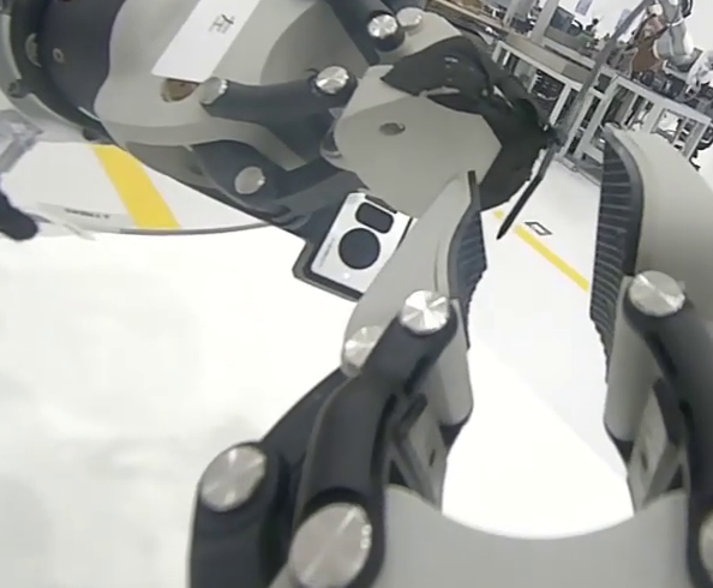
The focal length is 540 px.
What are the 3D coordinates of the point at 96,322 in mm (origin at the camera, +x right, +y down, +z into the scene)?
(-156, 10, 436)

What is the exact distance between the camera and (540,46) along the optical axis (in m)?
3.653

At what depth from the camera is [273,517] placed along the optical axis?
0.077 meters

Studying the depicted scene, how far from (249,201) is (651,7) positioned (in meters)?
4.042

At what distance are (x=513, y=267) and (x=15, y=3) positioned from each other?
2193mm

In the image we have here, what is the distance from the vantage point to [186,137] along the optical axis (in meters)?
0.161

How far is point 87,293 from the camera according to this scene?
1.484ft

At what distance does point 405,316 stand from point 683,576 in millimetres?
51

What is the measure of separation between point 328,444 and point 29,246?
45.3cm

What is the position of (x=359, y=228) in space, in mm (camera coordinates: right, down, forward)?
(3, -30, 251)

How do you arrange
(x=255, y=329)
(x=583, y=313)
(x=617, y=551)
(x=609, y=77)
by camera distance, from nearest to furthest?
1. (x=617, y=551)
2. (x=255, y=329)
3. (x=583, y=313)
4. (x=609, y=77)

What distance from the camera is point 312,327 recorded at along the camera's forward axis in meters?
0.493

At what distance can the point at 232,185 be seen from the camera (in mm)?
162

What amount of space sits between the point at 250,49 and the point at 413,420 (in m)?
0.118

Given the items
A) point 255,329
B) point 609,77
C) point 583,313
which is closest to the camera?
point 255,329

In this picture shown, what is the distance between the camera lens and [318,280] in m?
0.250

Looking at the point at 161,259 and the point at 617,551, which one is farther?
the point at 161,259

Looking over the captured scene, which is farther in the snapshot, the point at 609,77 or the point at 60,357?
the point at 609,77

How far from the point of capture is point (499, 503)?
0.396 meters

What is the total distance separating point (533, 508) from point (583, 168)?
147.06 inches

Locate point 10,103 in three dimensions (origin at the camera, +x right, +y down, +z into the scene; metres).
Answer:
(-0.104, -0.064, 0.205)

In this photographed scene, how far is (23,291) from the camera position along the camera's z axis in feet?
1.437

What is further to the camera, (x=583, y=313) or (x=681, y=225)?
(x=583, y=313)
